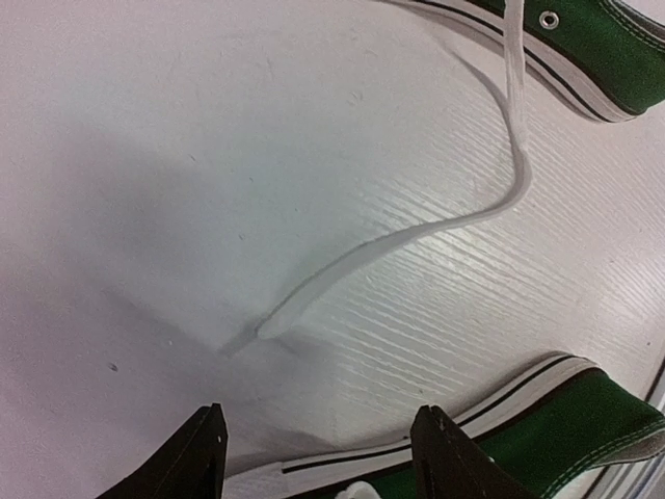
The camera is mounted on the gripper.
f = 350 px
How far left/right must the TCP travel to sit in line with the green shoe @ [596, 49]? A rough figure will do. Spell it out.

right: one hundred twenty-three millimetres

Up or down, and how much, to bring the fingers in line with the green shoe @ [596, 49] in the wrist camera picture? A rough figure will do. Spell it out.

up: one hundred nineteen millimetres

Is the gripper going to be short of the green shoe @ [596, 49] even after moving 200 millimetres in the direction it points? (yes/no)

no

